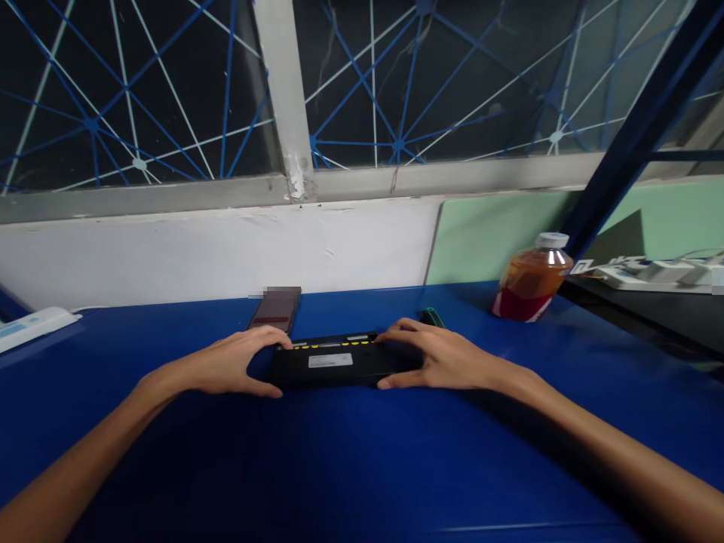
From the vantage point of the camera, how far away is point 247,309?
1.332 ft

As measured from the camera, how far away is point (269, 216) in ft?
1.23

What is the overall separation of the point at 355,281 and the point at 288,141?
1.194ft

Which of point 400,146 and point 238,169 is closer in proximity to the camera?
point 238,169

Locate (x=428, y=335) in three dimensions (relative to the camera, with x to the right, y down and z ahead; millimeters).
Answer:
(72, 96, 284)

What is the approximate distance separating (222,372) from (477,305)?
17.84 inches

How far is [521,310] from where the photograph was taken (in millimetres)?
404

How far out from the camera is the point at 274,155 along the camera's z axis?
387 mm

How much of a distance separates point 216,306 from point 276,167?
36.0 cm

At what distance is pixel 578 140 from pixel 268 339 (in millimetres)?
736

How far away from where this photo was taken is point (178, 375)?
7.84 inches

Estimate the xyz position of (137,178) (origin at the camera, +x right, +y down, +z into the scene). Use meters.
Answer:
(-0.419, -0.230, 0.363)

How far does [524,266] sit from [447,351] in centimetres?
21.2

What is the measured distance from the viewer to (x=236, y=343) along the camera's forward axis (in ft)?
0.80

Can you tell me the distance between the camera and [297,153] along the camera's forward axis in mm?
379

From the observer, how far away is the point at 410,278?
1.743ft

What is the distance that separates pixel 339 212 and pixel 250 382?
346 millimetres

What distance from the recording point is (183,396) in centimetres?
21.3

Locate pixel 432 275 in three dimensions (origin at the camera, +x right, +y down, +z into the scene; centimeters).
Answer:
(14.4, 1.0, 53.0)
